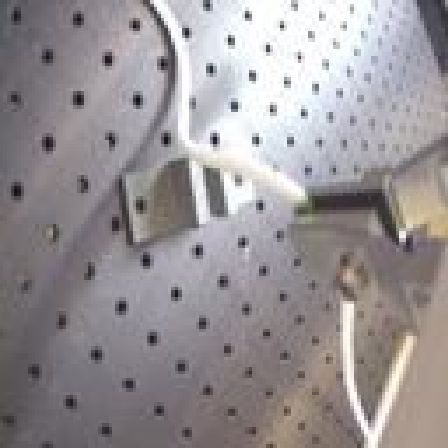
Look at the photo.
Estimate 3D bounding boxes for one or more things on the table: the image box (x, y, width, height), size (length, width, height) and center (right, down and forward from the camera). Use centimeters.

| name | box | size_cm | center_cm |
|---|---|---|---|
| metal bracket | [122, 158, 134, 87] | [8.7, 3.0, 3.0] | [-1.2, -1.5, 21.1] |

